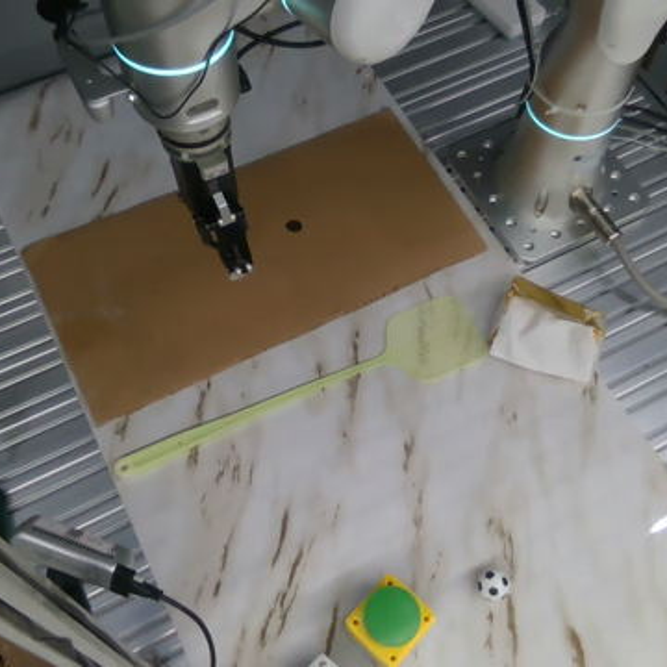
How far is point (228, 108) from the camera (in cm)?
75.3
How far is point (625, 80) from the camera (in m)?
1.015
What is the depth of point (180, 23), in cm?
64.3
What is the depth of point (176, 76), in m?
0.689
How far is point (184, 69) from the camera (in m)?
0.687
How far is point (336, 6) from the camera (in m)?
0.620
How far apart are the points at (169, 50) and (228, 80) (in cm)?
7.7
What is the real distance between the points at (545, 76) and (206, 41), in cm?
51.0
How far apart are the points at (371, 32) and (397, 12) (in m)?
0.025
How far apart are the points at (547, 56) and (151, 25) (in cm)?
54.9
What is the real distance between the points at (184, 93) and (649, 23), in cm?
53.2
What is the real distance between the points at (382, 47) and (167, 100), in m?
0.189
